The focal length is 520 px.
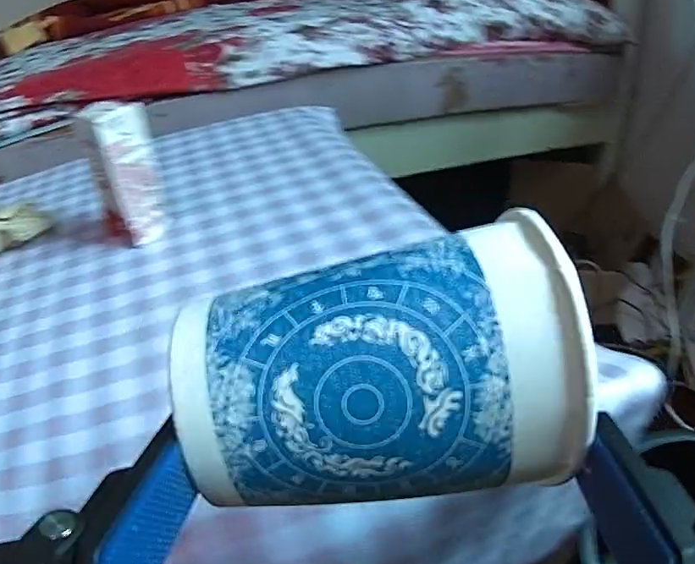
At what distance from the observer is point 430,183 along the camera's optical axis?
108.4 centimetres

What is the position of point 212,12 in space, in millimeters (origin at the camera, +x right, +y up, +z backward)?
(-322, 618, -1051)

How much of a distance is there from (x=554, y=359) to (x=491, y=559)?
0.847 ft

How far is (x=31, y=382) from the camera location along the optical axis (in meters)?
0.271

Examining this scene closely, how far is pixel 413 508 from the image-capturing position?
0.207m

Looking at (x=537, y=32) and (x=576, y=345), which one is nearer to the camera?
(x=576, y=345)

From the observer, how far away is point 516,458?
98 mm

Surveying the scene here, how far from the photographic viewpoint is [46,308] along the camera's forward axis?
1.085 feet

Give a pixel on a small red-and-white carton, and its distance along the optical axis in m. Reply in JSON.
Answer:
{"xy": [128, 168], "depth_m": 0.352}

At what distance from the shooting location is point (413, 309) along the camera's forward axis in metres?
0.099

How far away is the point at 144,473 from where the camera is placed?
9.2cm

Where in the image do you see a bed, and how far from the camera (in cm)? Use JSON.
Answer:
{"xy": [318, 41], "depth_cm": 69.0}

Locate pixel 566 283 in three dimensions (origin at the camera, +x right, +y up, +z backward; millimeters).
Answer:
(42, 0, -93)

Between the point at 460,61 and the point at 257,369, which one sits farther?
the point at 460,61

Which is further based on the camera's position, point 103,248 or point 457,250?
point 103,248

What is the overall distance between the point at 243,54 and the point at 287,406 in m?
0.674

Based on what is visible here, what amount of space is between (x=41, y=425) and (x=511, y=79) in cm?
84.9

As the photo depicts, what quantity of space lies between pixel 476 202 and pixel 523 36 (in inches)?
16.05

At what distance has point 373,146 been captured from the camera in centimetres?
80.5
